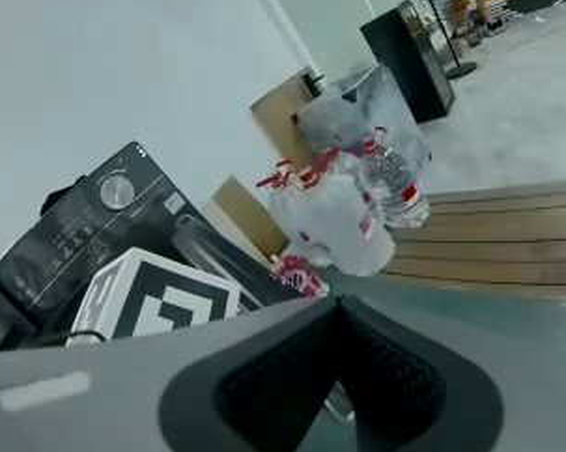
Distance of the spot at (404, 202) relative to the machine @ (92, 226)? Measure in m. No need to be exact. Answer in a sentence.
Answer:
Measured point to point, the machine @ (92, 226) and the spot at (404, 202) are 1.2 m apart.
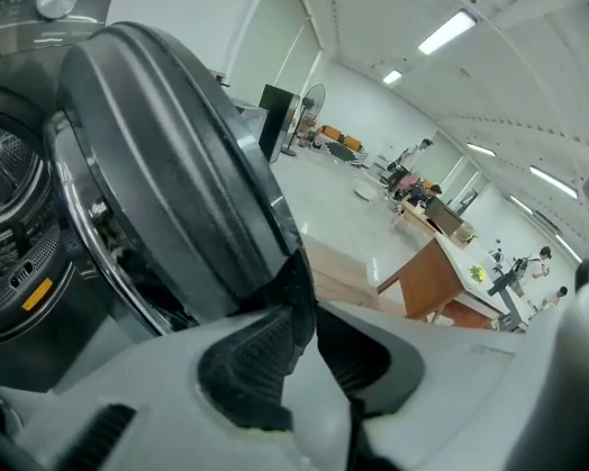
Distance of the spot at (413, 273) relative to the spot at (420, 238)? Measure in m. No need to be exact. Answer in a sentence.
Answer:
Measured point to point, the spot at (420, 238) and the spot at (413, 273) are 2.7 m apart.
